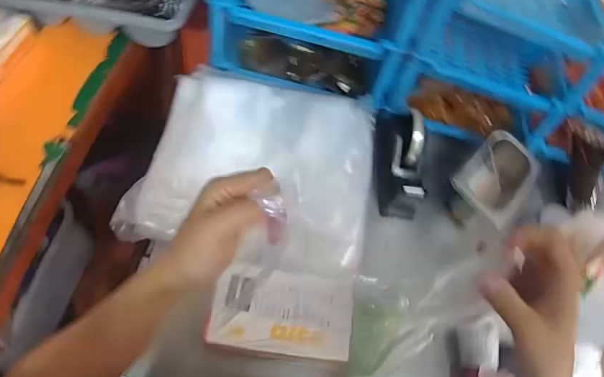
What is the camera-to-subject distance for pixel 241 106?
0.681 meters

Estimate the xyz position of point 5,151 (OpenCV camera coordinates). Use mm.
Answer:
(-498, -54, 628)

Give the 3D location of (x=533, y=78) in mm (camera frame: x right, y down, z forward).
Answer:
(449, -190, 738)

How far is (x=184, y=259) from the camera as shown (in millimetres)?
326

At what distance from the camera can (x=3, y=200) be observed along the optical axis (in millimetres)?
600

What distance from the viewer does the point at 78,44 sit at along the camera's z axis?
765mm

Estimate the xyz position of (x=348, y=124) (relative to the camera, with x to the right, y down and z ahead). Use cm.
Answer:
(7.4, -9.8, 68.6)

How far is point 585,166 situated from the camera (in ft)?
2.505

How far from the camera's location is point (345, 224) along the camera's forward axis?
628 millimetres

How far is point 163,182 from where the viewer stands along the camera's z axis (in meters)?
0.591

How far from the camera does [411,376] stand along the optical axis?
23.79 inches

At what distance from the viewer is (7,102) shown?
677mm
